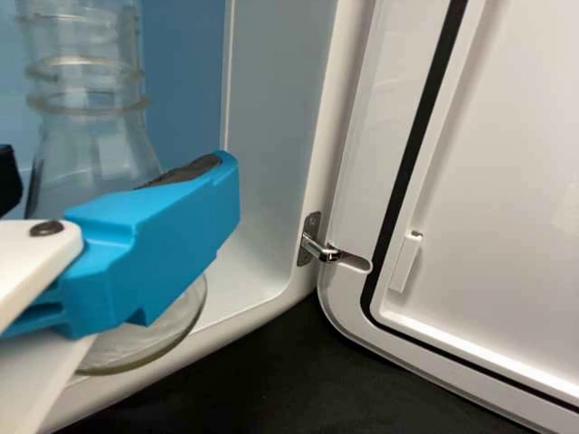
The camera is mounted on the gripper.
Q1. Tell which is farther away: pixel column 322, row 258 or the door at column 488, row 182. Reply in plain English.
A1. For pixel column 322, row 258 versus the door at column 488, row 182, the deeper object is pixel column 322, row 258.

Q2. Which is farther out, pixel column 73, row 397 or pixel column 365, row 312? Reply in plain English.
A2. Comparing pixel column 365, row 312 and pixel column 73, row 397, the more distant object is pixel column 365, row 312.

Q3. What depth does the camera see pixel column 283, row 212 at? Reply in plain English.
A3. The depth of pixel column 283, row 212 is 22.1cm.

